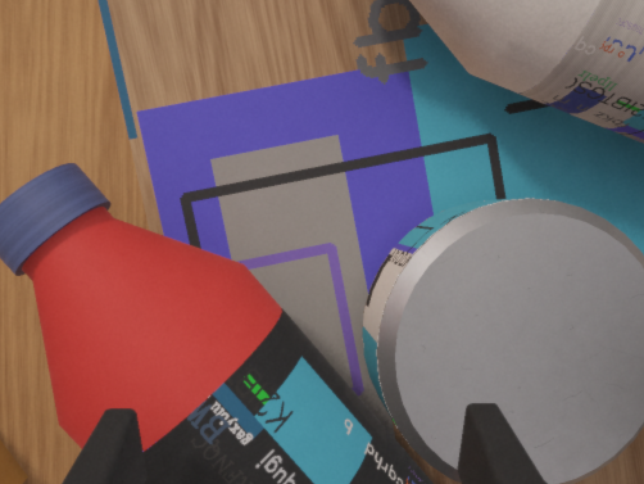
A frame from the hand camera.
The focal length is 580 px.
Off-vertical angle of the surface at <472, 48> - 10 deg
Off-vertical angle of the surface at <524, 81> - 8 deg
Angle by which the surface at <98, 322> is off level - 30 deg
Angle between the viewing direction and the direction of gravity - 6 deg
